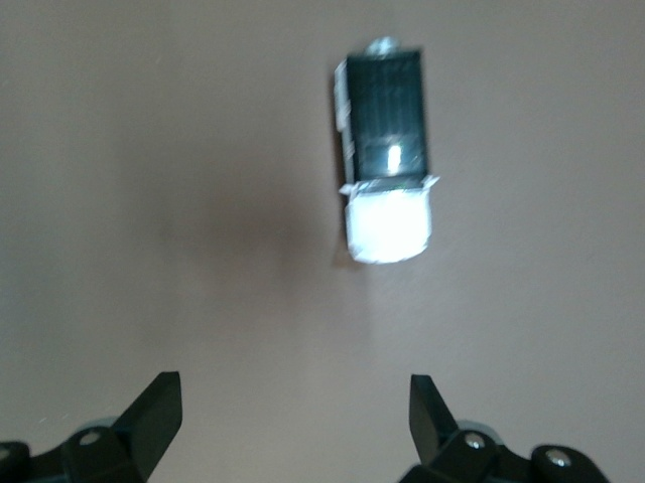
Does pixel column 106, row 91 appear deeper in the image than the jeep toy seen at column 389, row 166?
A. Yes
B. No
A.
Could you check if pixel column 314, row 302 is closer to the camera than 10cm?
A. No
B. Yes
A.
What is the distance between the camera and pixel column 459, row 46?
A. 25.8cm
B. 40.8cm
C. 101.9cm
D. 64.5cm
A.
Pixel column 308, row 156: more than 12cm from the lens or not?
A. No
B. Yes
B.
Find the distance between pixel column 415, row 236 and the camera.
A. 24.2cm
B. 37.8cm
A.
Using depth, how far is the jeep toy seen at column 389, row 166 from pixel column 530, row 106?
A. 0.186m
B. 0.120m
B.
